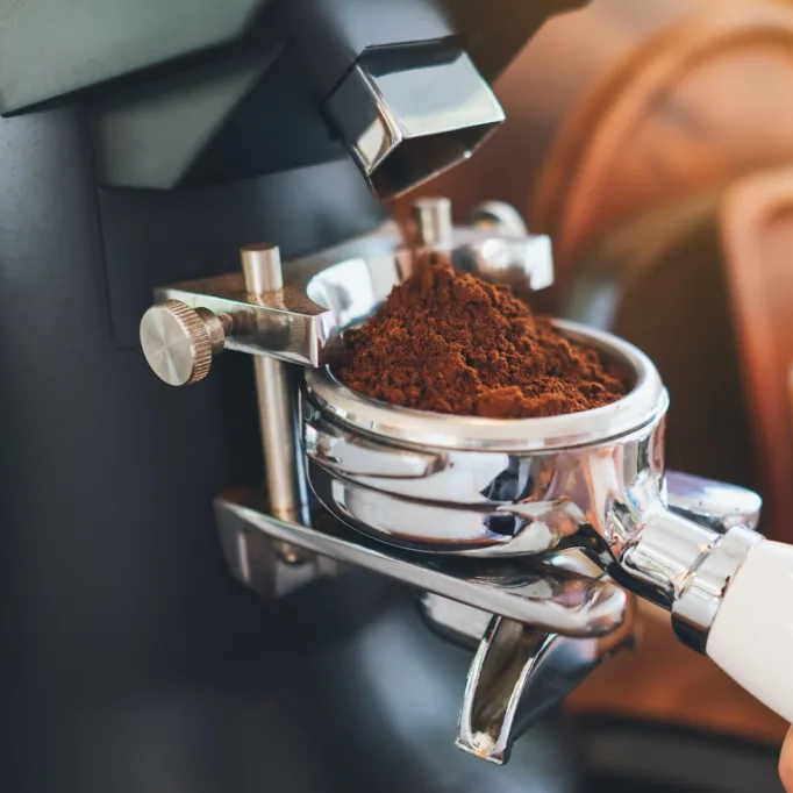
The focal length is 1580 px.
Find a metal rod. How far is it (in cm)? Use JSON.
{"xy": [277, 400], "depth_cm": 32.3}
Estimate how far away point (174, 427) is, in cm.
32.8
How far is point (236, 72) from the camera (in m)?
0.293
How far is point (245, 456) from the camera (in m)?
0.341
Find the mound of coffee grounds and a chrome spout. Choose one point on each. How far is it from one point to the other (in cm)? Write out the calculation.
Mound of coffee grounds: at (470, 351), depth ~ 31.0 cm
Chrome spout: at (412, 113), depth ~ 29.6 cm
Offset in the image plane ~ 4.5 cm
Depth offset = 31.0 - 29.6 = 1.4 cm
Total distance = sqrt(offset in the image plane**2 + depth offset**2) = sqrt(4.5**2 + 1.4**2) = 4.7 cm
